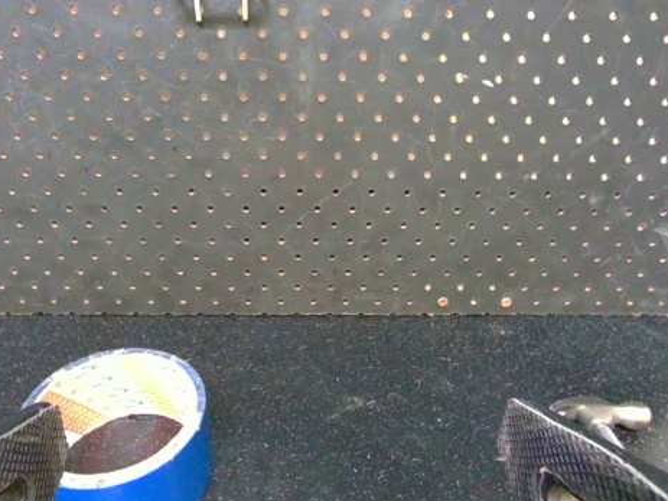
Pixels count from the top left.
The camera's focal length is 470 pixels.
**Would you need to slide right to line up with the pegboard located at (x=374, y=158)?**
yes

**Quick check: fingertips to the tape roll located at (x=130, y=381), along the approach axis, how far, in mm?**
approx. 138 millimetres

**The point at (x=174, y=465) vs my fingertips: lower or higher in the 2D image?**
lower

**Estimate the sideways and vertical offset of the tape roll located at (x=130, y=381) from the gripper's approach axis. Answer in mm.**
93 millimetres left and 119 millimetres down

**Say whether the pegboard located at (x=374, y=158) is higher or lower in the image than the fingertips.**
higher

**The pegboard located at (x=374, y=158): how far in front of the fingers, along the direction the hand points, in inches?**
approx. 9.9 inches

